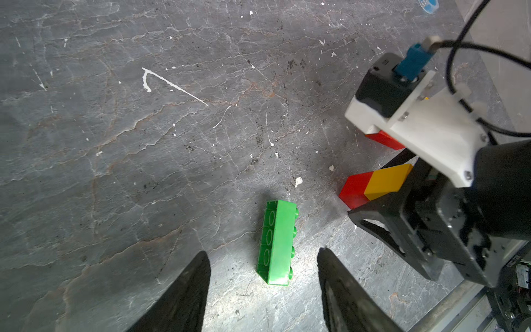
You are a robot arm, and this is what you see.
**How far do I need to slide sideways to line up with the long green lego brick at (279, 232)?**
Right by 0.5 inches.

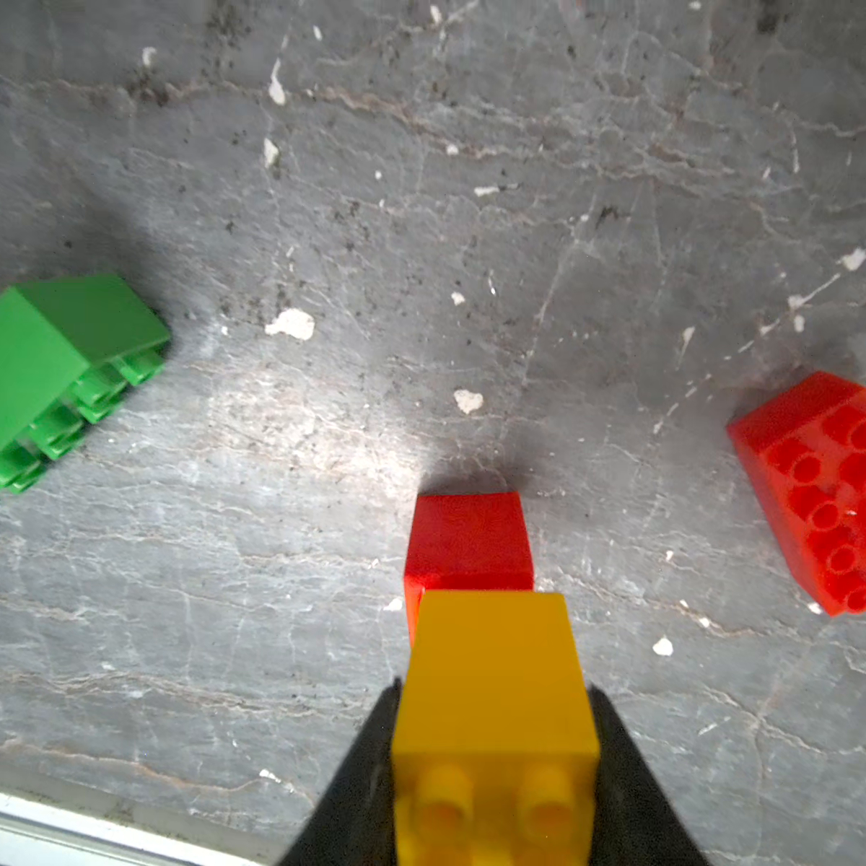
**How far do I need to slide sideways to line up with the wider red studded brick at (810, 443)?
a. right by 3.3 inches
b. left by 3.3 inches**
a.

